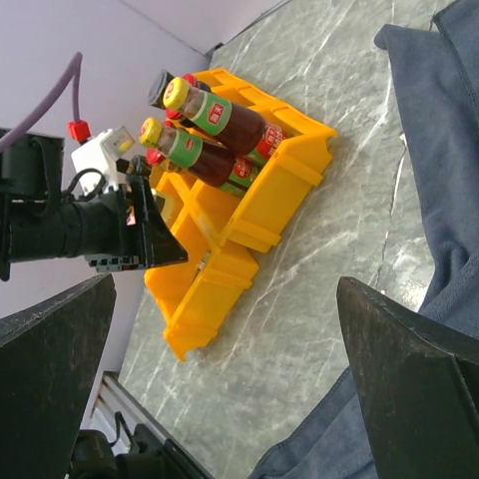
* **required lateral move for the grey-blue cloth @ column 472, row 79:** right
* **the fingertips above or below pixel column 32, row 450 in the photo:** above
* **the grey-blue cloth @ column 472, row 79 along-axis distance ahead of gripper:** 24.5 centimetres
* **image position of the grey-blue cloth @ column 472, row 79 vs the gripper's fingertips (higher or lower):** higher
